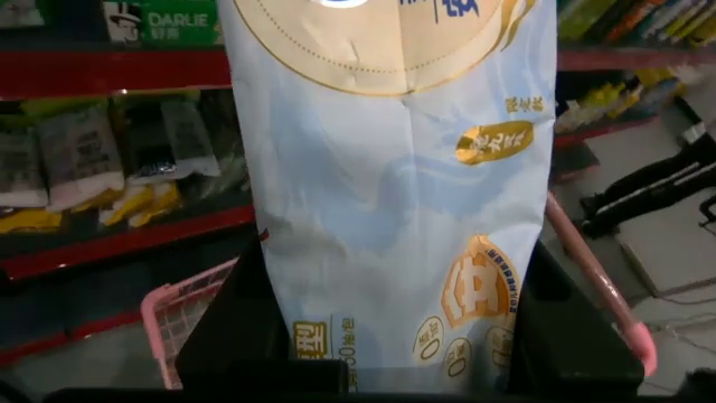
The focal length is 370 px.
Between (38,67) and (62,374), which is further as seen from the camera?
(62,374)

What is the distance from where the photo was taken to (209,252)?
107.8 centimetres

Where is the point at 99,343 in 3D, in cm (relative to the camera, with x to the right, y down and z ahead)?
(-66.4, 36.7, 97.5)

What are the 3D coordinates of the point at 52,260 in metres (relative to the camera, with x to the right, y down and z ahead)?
(-0.523, 0.099, 0.647)

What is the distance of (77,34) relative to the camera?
0.346 m

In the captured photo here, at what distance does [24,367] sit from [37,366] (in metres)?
0.025

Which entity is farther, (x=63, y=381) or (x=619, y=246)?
(x=619, y=246)

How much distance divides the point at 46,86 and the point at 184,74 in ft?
0.393

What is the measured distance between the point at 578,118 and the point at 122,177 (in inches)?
52.10

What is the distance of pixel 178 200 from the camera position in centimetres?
69.5

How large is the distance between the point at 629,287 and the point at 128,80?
2210 mm

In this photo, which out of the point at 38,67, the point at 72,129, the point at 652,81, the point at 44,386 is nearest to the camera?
the point at 38,67

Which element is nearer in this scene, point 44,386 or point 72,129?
point 72,129

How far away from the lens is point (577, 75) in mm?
1156

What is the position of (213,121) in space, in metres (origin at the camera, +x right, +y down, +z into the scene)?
(-0.275, -0.162, 0.730)

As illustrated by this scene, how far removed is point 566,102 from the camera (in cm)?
111.8

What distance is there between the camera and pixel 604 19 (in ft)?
2.647

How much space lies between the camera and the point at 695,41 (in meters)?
1.157

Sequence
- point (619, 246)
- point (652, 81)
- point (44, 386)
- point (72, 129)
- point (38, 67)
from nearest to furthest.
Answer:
1. point (38, 67)
2. point (72, 129)
3. point (44, 386)
4. point (652, 81)
5. point (619, 246)

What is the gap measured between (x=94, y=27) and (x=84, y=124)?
1.162 feet

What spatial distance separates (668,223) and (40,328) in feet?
9.244

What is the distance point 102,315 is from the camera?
0.939m

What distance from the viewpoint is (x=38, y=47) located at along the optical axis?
329 millimetres
